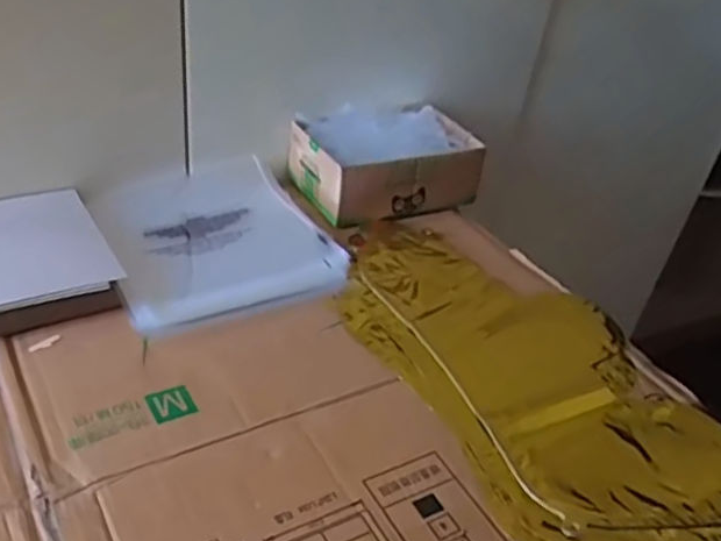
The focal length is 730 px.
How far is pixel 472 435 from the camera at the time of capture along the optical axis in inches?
22.70

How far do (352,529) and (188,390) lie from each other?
6.86 inches

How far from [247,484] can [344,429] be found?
0.302 ft

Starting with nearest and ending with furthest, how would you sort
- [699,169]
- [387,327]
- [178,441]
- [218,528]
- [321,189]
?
[218,528]
[178,441]
[387,327]
[321,189]
[699,169]

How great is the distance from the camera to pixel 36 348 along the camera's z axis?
1.940ft

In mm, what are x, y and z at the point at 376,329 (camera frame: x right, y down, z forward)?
(14, 55, 675)

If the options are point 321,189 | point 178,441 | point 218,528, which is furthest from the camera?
point 321,189

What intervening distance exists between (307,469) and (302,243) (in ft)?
0.938

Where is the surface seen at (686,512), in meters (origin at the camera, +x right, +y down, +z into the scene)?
(0.243, 0.182, 0.558)

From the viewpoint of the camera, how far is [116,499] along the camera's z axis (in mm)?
478

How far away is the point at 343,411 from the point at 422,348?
0.103 meters

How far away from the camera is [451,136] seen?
2.873 feet

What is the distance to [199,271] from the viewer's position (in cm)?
70.0

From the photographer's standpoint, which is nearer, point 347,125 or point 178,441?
point 178,441

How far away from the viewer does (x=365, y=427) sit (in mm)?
564

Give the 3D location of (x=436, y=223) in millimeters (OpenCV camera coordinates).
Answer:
(85, -52, 845)

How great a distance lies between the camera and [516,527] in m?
0.512

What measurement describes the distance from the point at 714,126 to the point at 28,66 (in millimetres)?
1169

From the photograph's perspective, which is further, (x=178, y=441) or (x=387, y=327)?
(x=387, y=327)

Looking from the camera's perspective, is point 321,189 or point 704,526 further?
point 321,189

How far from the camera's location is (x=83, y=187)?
2.482ft

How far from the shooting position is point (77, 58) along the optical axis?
68.7 cm

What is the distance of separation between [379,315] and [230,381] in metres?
0.167
